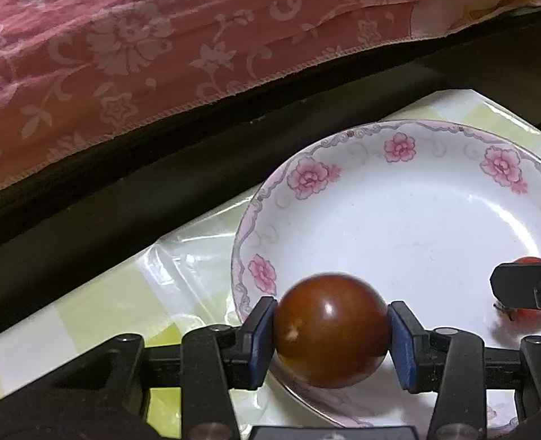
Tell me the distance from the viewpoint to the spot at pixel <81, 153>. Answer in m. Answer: 0.21
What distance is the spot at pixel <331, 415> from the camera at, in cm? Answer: 13
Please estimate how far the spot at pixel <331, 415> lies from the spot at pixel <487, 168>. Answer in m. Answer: 0.17
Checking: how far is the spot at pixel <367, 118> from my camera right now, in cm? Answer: 28
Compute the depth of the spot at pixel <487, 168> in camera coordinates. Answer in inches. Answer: 9
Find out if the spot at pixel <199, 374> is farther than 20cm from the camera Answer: nope
